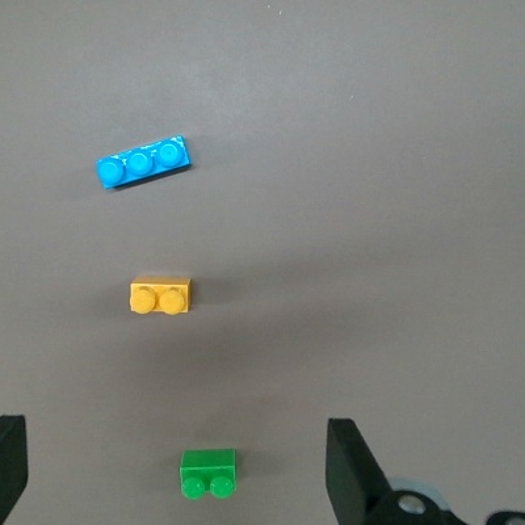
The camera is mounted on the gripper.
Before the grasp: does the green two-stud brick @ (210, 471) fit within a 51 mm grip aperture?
No
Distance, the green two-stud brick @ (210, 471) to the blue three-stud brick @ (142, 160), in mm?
356 mm
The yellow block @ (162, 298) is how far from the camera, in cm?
54.2 cm
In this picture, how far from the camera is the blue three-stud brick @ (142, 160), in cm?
52.2 cm
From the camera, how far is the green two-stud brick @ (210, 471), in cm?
57.5 cm
